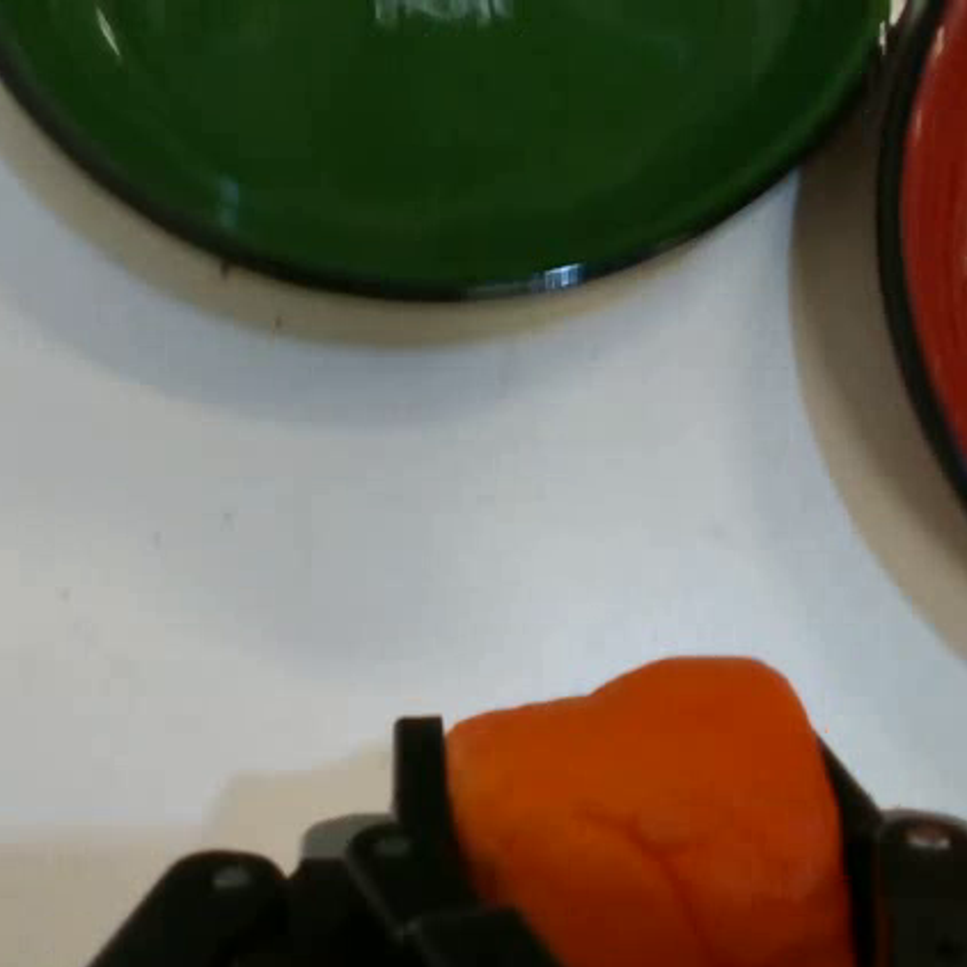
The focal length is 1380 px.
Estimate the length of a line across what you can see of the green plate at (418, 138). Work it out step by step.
True size ≈ 15.7 cm
Edge pixels: (65, 151), (805, 151)
Apparent size = 805 − 65 = 740 px
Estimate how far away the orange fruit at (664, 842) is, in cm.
14.4
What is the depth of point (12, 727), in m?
0.304
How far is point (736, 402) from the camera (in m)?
0.321
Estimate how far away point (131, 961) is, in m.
0.120
